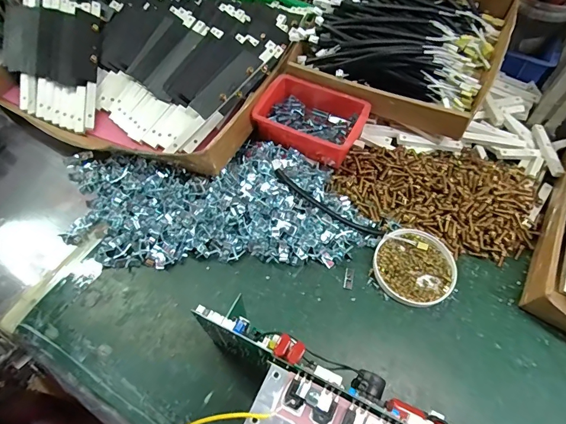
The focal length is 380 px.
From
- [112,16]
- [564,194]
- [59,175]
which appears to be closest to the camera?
[564,194]

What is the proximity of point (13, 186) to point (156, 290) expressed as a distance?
342mm

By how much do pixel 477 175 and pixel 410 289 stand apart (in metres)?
0.192

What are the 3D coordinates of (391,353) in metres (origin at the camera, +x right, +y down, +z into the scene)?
(0.122, 0.159, 0.424)

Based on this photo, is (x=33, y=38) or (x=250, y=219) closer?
(x=250, y=219)

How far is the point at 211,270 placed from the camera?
0.472m

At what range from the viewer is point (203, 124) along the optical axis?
52.9cm

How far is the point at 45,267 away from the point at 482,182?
582 millimetres

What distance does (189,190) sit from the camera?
1.648 feet

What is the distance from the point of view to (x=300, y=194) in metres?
0.493

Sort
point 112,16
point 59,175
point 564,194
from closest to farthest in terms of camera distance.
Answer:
point 564,194 < point 59,175 < point 112,16

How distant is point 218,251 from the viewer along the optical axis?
48.0 centimetres

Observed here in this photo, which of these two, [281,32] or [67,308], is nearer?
[67,308]

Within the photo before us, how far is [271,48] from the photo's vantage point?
567 mm

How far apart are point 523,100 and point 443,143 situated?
14.7cm

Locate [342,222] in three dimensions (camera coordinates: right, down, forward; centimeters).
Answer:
(7.7, 1.4, 48.9)

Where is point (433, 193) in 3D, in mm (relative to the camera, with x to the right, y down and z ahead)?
(202, -25, 505)

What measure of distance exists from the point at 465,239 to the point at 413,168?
0.380 ft

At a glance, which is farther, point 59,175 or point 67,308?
point 59,175

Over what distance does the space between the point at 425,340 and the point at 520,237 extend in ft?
0.635

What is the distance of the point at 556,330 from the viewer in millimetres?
442

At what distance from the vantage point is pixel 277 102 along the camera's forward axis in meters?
0.565

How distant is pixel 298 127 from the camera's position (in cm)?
56.1
